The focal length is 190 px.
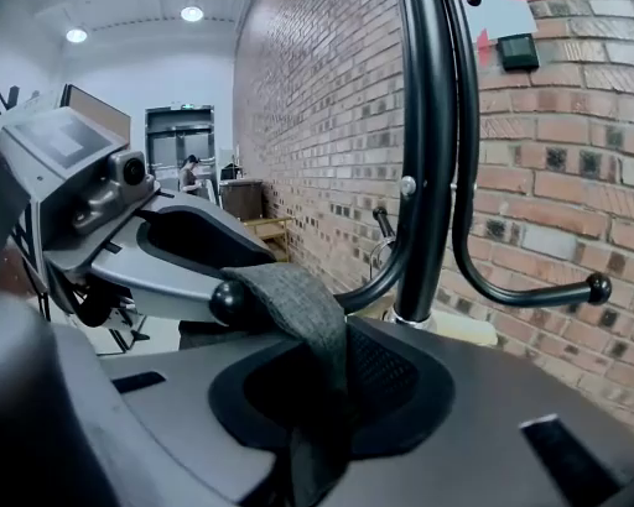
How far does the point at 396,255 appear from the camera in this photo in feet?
0.374

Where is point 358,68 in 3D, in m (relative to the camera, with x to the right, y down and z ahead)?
(0.142, -0.711, 0.501)

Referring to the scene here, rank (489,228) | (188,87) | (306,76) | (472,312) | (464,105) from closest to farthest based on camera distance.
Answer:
(464,105)
(489,228)
(472,312)
(306,76)
(188,87)

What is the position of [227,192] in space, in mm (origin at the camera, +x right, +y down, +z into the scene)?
(-905, -586, 1723)

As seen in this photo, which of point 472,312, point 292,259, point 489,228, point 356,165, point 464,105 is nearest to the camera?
point 464,105

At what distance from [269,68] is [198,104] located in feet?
11.088

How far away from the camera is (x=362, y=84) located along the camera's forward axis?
51.6 centimetres

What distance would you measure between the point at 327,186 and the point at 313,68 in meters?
0.684

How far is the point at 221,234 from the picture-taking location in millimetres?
115

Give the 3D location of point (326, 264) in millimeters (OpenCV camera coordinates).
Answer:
(54, 64, 1116)

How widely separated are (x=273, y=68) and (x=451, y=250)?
78.06 inches

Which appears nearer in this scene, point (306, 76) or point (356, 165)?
point (356, 165)

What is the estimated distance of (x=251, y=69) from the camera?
70.47 inches

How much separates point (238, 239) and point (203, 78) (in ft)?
18.105

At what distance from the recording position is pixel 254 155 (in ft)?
7.211

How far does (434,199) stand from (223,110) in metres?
5.206

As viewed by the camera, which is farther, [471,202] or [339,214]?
[339,214]

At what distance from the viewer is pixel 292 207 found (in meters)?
1.380

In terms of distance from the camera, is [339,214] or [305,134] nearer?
[339,214]

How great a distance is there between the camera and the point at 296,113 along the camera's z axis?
1.003 meters

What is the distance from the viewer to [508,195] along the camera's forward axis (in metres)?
0.270

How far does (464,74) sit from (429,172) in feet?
0.231

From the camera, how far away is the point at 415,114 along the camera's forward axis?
8.1 centimetres
